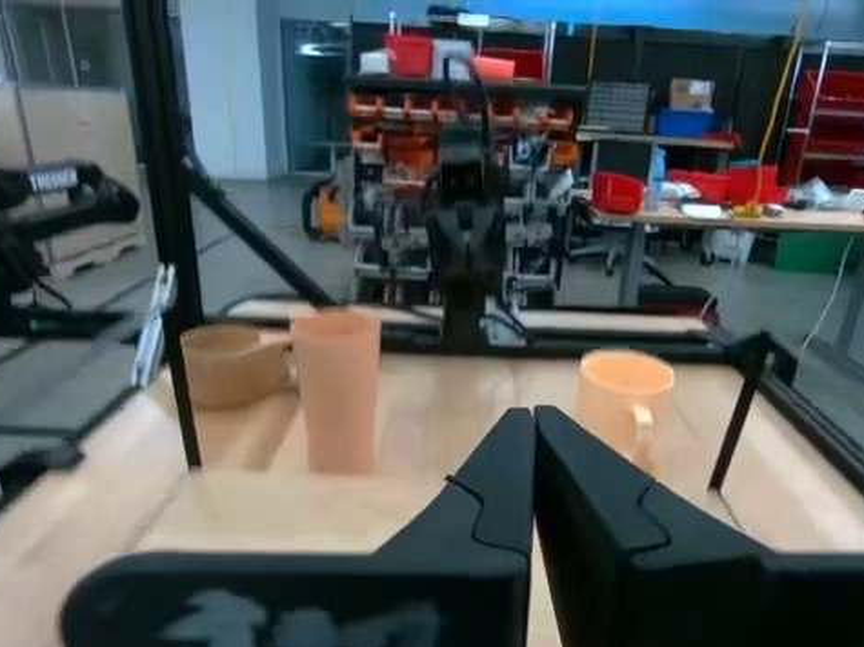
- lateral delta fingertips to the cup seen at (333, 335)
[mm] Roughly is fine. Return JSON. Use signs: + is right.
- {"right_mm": -133}
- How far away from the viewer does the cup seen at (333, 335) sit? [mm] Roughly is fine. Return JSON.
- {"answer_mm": 523}
